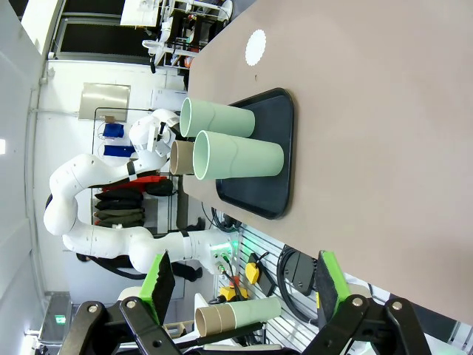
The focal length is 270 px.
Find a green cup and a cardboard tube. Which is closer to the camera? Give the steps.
Green cup: at (220, 155), depth ≈ 43.9 cm
Cardboard tube: at (181, 166), depth ≈ 63.8 cm
Comparison: 43.9 < 63.8
Closer to the camera: green cup
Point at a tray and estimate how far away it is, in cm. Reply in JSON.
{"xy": [263, 196], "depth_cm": 57.5}
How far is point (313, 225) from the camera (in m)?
0.437
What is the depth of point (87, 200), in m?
3.789
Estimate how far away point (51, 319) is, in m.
3.222
